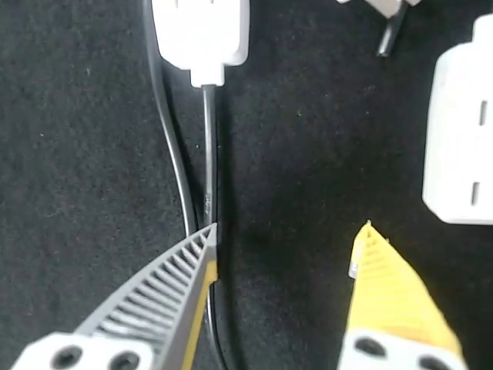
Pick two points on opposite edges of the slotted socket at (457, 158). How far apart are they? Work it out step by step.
Real span ≈ 5.2 cm
Edge pixels: (457, 45), (457, 223)
Span in pixels = 223 - 45 = 178 px
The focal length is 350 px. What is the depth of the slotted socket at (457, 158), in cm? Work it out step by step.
Distance from the camera = focal length * real span / span in pixels = 350 * 5.2 / 178 = 10.2 cm
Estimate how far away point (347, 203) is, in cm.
12.2
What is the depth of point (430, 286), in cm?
11.8
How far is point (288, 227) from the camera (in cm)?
12.7
